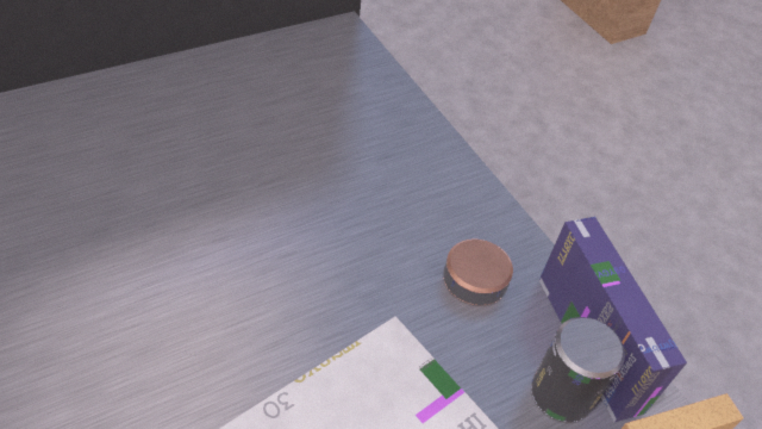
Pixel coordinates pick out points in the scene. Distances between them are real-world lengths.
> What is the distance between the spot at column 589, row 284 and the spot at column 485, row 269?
5.3 inches
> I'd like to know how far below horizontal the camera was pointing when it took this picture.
49 degrees
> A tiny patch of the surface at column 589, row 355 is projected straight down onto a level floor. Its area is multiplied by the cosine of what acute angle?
0 degrees
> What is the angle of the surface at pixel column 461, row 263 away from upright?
90 degrees
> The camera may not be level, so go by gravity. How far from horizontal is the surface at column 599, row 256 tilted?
0 degrees
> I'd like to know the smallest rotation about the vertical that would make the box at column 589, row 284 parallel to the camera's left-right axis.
73 degrees
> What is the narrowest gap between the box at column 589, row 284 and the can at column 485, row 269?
1.7 inches
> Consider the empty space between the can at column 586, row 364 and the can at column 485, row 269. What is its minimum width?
4.0 inches
